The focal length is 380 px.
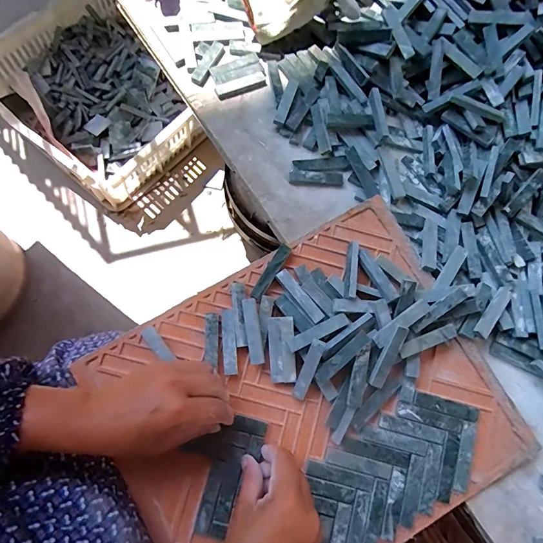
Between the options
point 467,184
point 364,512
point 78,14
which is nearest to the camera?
point 364,512

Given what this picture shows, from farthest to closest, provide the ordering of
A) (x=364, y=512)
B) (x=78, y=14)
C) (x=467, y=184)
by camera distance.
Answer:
(x=78, y=14), (x=467, y=184), (x=364, y=512)

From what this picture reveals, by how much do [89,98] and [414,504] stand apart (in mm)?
894

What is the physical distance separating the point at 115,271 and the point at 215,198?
286 mm

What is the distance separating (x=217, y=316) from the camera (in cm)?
38.4

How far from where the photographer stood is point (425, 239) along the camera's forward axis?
0.409m

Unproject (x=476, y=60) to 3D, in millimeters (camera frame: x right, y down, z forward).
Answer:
(226, -233, 417)

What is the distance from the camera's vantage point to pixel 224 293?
39.6cm

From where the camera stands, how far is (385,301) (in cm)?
37.3

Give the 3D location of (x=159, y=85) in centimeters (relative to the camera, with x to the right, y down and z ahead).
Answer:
(-25.1, -41.7, 84.9)

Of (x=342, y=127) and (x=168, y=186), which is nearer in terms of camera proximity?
(x=342, y=127)

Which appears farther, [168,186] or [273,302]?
[168,186]

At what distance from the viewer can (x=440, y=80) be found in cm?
42.8

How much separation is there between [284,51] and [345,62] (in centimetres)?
7.5

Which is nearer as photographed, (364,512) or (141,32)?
(364,512)

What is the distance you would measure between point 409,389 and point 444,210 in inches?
7.81

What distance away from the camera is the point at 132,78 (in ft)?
2.703

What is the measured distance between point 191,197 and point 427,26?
607mm

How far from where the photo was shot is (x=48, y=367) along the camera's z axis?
1.222 feet

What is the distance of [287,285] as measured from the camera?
384 mm

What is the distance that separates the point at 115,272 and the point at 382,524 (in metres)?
0.731

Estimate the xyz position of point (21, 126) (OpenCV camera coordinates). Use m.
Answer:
(-0.463, -0.268, 0.702)

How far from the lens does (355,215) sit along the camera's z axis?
0.409m
